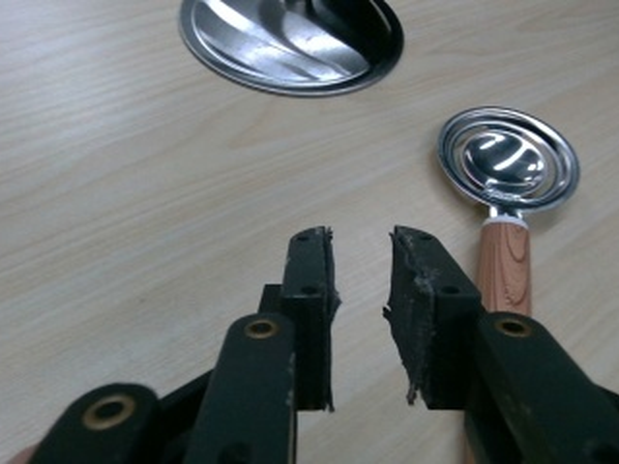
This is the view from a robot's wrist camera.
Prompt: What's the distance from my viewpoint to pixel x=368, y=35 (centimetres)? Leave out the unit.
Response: 27.8

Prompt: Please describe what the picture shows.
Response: The picture shows a black two-jaw gripper above a light wood-grain surface, with a shiny metal utensil with a brown wood-patterned handle on the right and a shiny, partly visible metal object with curved ridges at the top.

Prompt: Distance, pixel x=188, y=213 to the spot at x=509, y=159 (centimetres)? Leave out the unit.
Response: 17.7

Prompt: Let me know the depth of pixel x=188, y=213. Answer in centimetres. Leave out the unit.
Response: 19.1

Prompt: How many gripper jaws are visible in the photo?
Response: There are two gripper jaws visible.

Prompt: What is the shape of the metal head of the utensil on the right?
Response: Round

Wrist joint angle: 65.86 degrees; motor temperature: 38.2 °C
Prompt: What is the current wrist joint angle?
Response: The wrist joint angle is 65.86 degrees.

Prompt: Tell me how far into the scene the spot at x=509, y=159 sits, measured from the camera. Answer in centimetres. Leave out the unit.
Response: 23.4

